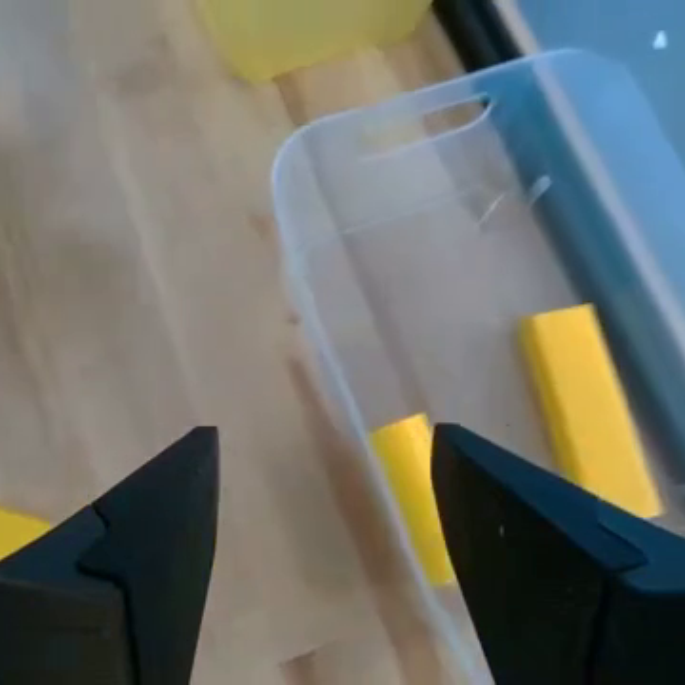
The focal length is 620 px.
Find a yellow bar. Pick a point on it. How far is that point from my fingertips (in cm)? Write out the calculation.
Where the fingertips would meet: at (333, 450), depth ≈ 10.9 cm
Yellow bar: at (594, 436), depth ≈ 25.0 cm
Ahead = object depth - fingertip depth = 25.0 - 10.9 = 14.1 cm
Right of the fingertips ≈ 12.0 cm
Down from the fingertips ≈ 1.9 cm
Straight-line distance = √(ahead² + right² + down²) = √(14.1² + 12.0² + 1.9²) = 18.6 cm
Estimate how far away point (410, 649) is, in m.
0.24
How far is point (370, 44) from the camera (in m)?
0.32
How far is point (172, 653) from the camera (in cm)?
7.7
